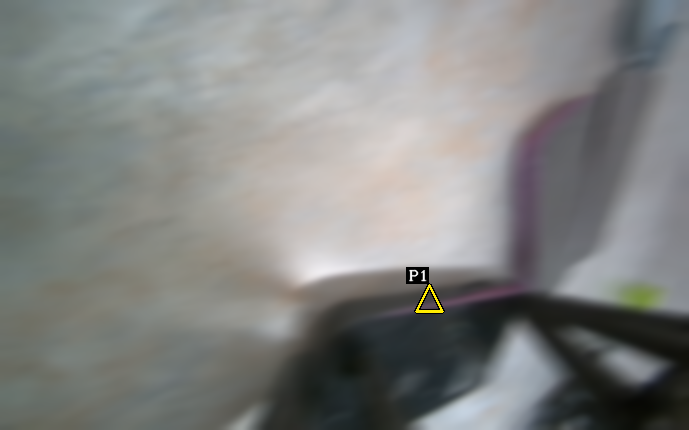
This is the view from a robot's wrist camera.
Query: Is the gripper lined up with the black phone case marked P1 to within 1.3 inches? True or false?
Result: False.
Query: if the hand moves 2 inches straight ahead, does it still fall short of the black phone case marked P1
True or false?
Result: False.
